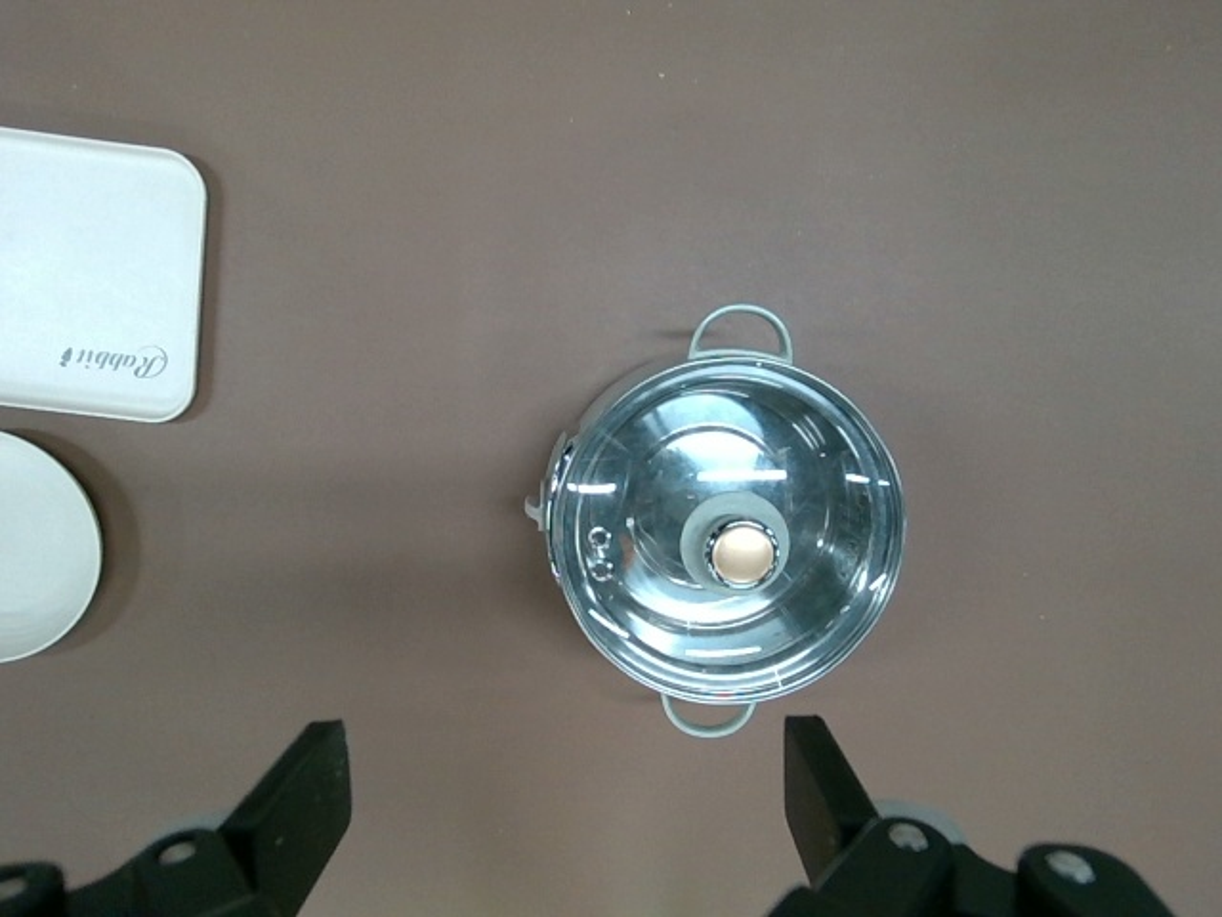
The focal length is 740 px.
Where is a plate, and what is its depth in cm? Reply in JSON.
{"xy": [48, 524], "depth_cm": 62.6}
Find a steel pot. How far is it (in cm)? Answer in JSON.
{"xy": [718, 511], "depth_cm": 46.9}
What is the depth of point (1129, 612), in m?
0.656
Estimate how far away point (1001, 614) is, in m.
0.654
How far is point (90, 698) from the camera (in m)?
0.650
